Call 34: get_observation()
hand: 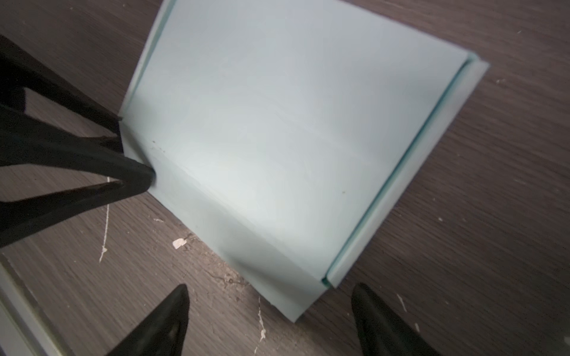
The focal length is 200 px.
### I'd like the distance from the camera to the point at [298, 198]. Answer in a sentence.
Its depth is about 9.3 centimeters.

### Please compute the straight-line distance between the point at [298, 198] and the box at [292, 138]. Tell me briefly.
approx 2.7 centimeters

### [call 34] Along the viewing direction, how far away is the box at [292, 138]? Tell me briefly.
Somewhere near 9.7 centimeters.

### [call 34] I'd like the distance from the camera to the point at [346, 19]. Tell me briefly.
Roughly 9.3 centimeters from the viewpoint.

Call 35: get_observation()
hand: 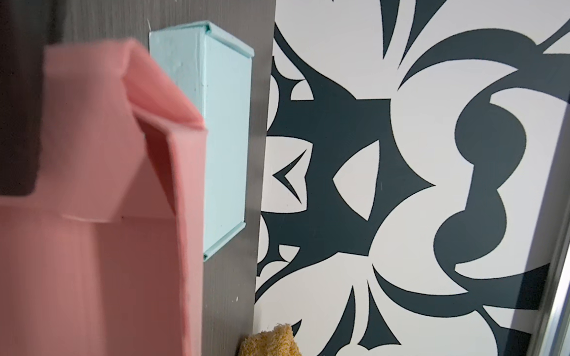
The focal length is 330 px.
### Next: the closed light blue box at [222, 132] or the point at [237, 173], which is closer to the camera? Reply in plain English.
The closed light blue box at [222, 132], by the look of it.

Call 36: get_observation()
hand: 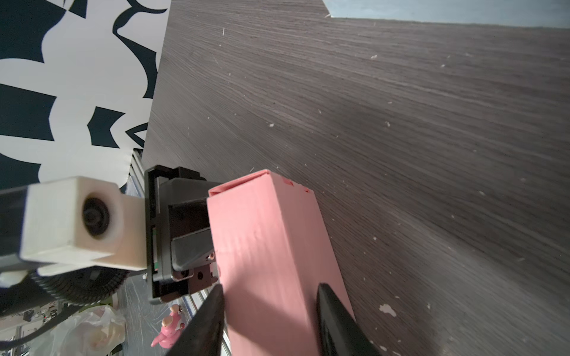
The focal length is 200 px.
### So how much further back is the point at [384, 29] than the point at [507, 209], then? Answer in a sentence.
Depth difference is 4.3 centimeters.

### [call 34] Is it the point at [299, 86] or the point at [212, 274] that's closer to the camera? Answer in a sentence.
It looks like the point at [299, 86] is nearer.

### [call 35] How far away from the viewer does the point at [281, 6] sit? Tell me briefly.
Maybe 57.8 centimeters.

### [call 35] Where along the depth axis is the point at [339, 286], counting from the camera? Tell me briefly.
Looks like 60.8 centimeters.

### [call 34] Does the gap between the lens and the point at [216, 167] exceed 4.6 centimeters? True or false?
True

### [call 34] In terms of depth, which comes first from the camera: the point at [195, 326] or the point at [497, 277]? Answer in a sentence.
That's the point at [497, 277].

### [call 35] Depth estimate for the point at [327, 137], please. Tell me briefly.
Roughly 58.8 centimeters.

